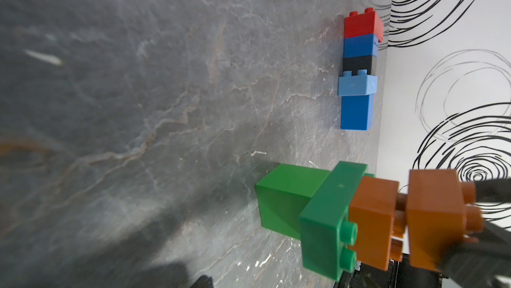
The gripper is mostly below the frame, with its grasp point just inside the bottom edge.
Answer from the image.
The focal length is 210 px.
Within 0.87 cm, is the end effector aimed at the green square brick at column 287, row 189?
no
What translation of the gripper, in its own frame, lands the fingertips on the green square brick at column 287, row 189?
0.3 cm to the right / 2.1 cm up / 4.1 cm forward
